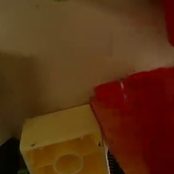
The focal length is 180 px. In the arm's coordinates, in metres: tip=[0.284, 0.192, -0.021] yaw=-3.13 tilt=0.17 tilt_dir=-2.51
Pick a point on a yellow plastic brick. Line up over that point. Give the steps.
Yellow plastic brick: pixel (67, 154)
Spot straight below the gripper: (64, 147)
Gap right in the picture ≈ -0.001 m
Gap up in the picture ≈ 0.007 m, after correcting for the viewing angle (in raw pixels, the point is below the landing spot)
Picture right, in the arm's axes = (cos(yaw), sin(yaw)) = (cos(-3.13), sin(-3.13)) = (-1.000, -0.012)
Picture up, in the arm's axes = (-sin(yaw), cos(yaw)) = (0.012, -1.000)
Move = gap right × picture right + gap up × picture up = -0.001 × (-1.000, -0.012) + 0.007 × (0.012, -1.000) = (0.001, -0.007) m
New position = tip + move = (0.284, 0.192) + (0.001, -0.007) = (0.285, 0.185) m
Length of the move = √(0.001² + (-0.007)²) = 0.007 m
Lined up before the move (within 0.02 m)? 0.007 < 0.02, so yes
